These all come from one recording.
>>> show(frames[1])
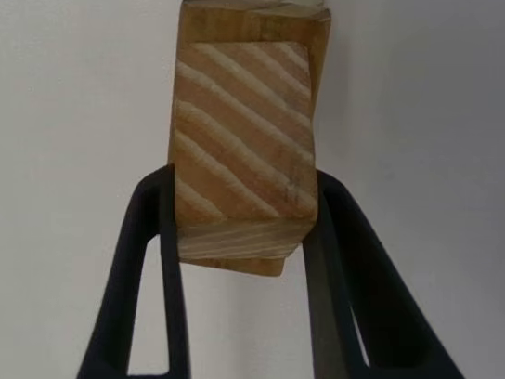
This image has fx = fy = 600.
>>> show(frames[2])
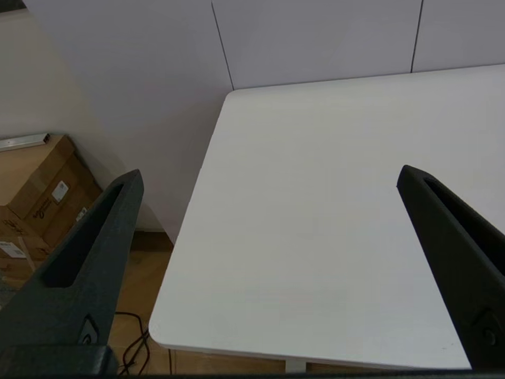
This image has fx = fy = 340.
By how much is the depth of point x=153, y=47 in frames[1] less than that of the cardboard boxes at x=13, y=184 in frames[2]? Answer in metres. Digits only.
0.779
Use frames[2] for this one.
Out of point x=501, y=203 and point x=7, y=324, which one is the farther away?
point x=501, y=203
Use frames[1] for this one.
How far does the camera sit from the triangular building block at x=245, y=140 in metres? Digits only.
0.111
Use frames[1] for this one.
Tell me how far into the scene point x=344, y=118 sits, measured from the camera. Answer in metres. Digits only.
0.167
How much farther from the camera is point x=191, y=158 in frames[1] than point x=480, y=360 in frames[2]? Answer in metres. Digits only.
0.029
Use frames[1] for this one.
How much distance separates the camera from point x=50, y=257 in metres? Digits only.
0.201
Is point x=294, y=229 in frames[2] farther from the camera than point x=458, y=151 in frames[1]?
Yes.
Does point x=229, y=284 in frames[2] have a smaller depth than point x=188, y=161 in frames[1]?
No.
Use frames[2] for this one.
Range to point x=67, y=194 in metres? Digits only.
1.105
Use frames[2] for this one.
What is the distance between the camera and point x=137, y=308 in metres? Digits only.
1.274
